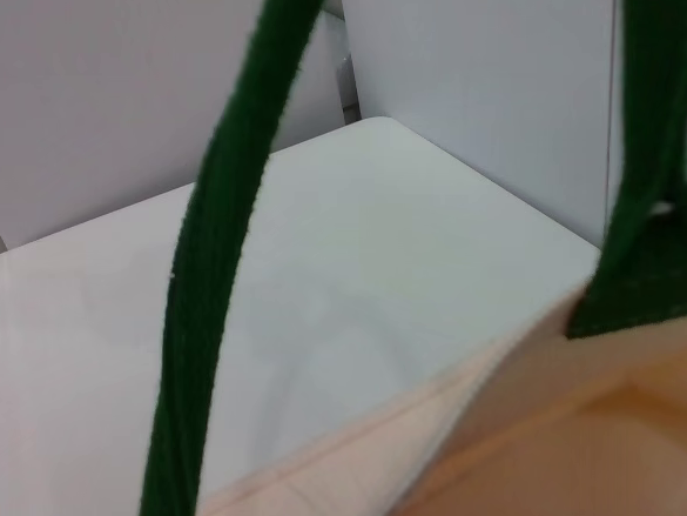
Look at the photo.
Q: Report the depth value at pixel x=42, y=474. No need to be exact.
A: approximately 0.43 m
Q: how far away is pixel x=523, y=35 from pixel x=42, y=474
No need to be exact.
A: approximately 0.42 m
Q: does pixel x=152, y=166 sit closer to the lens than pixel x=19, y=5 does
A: no
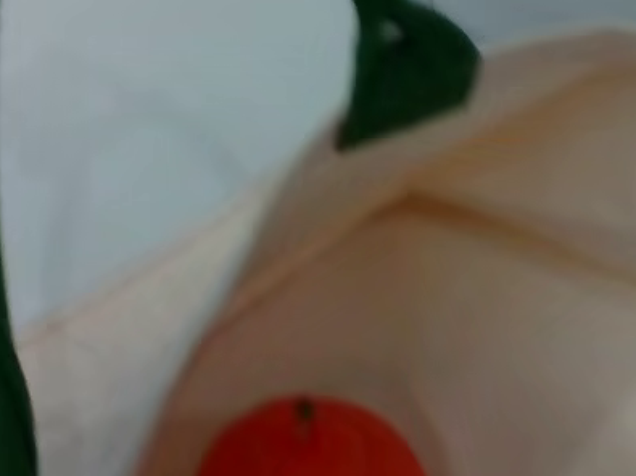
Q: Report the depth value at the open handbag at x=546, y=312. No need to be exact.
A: approximately 0.41 m
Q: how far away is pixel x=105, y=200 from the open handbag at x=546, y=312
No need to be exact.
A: approximately 0.23 m
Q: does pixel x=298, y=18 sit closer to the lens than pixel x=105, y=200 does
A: no
